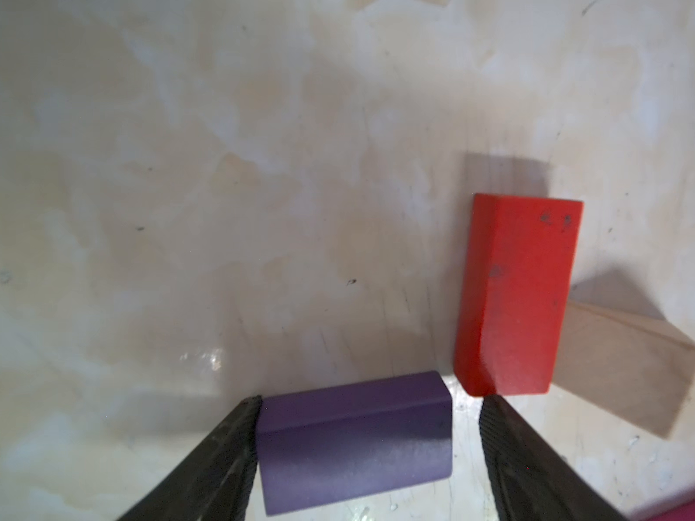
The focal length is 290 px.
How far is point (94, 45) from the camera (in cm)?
7.2
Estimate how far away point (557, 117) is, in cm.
9.4
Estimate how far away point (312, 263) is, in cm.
9.1
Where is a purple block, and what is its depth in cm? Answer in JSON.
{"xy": [358, 440], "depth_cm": 8.8}
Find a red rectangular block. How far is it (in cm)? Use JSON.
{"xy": [524, 231], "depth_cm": 8.4}
